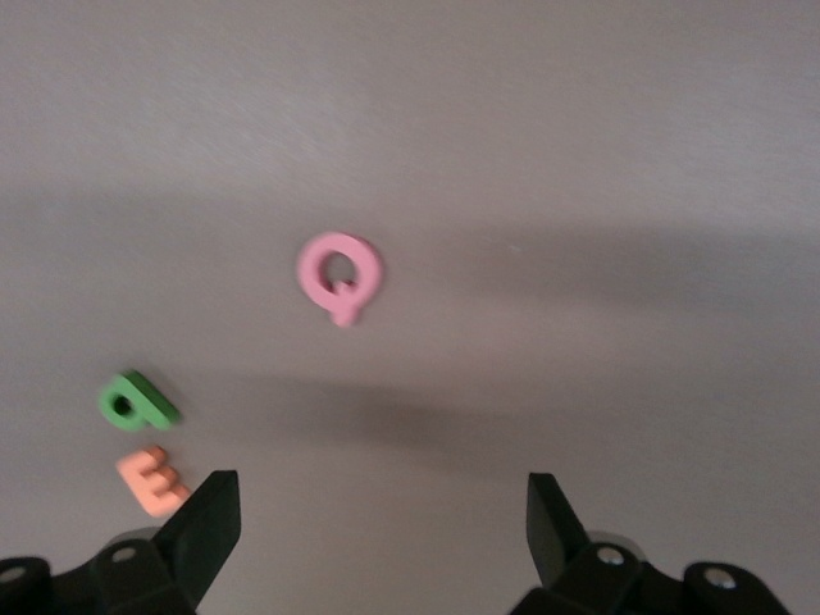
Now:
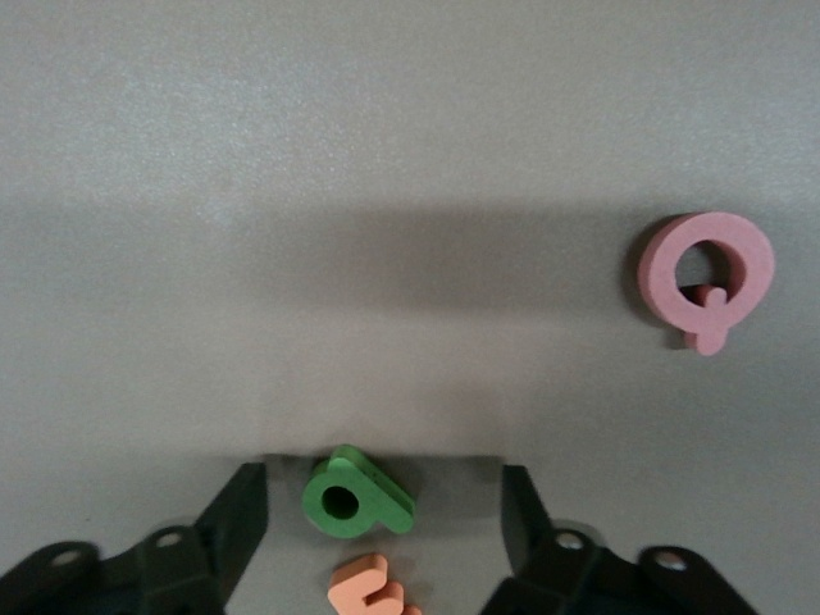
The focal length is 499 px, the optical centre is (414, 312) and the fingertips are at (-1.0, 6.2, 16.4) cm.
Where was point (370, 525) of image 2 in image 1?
[143, 424]
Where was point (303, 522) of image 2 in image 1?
[98, 415]
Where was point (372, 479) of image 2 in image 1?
[139, 390]
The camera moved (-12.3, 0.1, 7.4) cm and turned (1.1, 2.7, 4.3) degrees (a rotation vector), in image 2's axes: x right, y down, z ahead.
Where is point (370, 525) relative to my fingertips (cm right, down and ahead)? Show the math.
In image 1: (143, 424)
Lens distortion: small
With the camera's turn undone = (143, 424) rotated by (-1.1, -2.7, -4.3) degrees = (120, 459)
Parallax in x = 120 - 370 = -250 px
Pixels from centre = 120 - 414 = -294 px
Depth = (focal length * move right - pixels from centre * move ahead) / parallax = (499 * (-12.3) - (-294) * 7.4) / (-250) = (-6137.7 - (-2175.6)) / (-250) = -3962.1 / (-250) = 15.8 cm
Right of the camera = (x - centre x) * depth / focal length = (370 - 414) * 15.8 / 499 = -1.4 cm
Down from the camera = (y - centre y) * depth / focal length = (525 - 312) * 15.8 / 499 = 6.7 cm
From the fingertips = (right, down, depth) - fingertips = (-1.4, 6.7, 15.8) - (-1.0, 6.2, 16.4) = (-0.4, 0.5, -0.6) cm
If I closed now, would that point be between the fingertips? yes
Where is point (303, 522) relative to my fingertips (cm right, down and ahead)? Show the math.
In image 1: (98, 415)
Lens distortion: small
With the camera's turn undone = (98, 415) rotated by (-1.1, -2.7, -4.3) degrees = (72, 454)
Parallax in x = 72 - 303 = -231 px
Pixels from centre = 72 - 414 = -342 px
Depth = (focal length * move right - pixels from centre * move ahead) / parallax = (499 * (-12.3) - (-342) * 7.4) / (-231) = (-6137.7 - (-2530.8)) / (-231) = -3606.9 / (-231) = 15.6 cm
Right of the camera = (x - centre x) * depth / focal length = (303 - 414) * 15.6 / 499 = -3.5 cm
Down from the camera = (y - centre y) * depth / focal length = (522 - 312) * 15.6 / 499 = 6.6 cm
From the fingertips = (right, down, depth) - fingertips = (-3.5, 6.6, 15.6) - (-1.0, 6.2, 16.4) = (-2.5, 0.4, -0.8) cm
If I closed now, would that point be between the fingertips? maybe
